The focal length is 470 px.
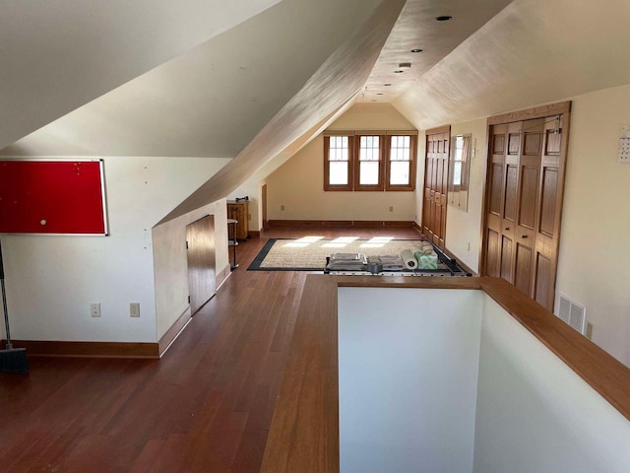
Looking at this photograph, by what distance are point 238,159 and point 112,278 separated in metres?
1.34

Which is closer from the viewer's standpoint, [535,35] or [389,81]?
[535,35]

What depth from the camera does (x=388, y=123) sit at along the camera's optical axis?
30.4 ft

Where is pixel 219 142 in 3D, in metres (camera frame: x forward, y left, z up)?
(2.93, 0.60, 0.59)

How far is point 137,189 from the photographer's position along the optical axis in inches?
135

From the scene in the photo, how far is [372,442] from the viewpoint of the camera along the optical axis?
2.65 m

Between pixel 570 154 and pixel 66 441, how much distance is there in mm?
3840

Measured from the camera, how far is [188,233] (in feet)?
14.1

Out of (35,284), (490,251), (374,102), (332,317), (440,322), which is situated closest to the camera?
(332,317)

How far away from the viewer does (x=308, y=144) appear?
9.52 m

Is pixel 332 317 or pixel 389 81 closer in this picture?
pixel 332 317

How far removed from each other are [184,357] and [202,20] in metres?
2.95

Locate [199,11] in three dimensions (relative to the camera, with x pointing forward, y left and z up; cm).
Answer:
(115, 28, 55)

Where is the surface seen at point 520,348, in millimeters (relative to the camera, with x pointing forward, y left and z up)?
(2072, -910, -495)

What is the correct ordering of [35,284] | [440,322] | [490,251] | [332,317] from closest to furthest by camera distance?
[332,317]
[440,322]
[35,284]
[490,251]

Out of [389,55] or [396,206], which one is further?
[396,206]

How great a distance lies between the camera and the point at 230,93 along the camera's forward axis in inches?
88.7

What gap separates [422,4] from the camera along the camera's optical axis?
2701 millimetres

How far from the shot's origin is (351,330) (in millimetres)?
2605

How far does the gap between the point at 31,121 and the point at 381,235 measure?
7.84 metres

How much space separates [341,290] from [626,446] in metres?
1.48

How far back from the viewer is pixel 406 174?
9.55 m

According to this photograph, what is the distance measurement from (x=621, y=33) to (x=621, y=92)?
0.59 m
